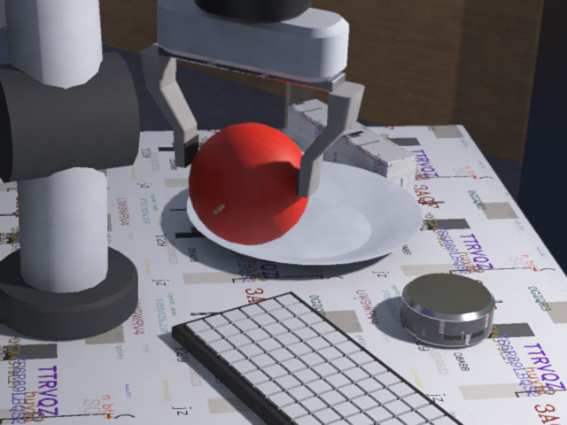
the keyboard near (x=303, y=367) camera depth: 1.21 meters.
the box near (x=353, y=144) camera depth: 1.58 meters.
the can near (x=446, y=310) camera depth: 1.27 meters.
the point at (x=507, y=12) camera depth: 3.82 meters.
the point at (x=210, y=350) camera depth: 1.23 meters.
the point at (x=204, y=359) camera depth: 1.23 meters.
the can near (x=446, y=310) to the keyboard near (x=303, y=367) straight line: 0.15 meters.
